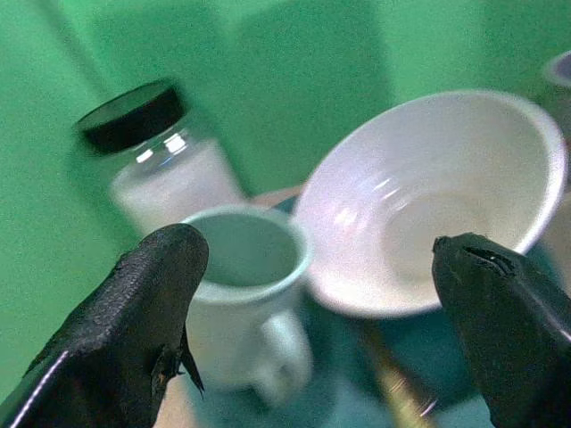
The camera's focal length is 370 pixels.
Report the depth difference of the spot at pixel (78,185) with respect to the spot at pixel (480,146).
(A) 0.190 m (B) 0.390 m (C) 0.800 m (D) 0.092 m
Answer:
D
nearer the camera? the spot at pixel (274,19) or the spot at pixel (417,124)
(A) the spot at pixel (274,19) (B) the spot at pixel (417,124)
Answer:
B
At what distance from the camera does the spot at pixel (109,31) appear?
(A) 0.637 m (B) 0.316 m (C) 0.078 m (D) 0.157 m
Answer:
B
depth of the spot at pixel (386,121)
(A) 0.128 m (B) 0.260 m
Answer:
B
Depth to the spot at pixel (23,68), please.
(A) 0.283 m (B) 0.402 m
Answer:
A
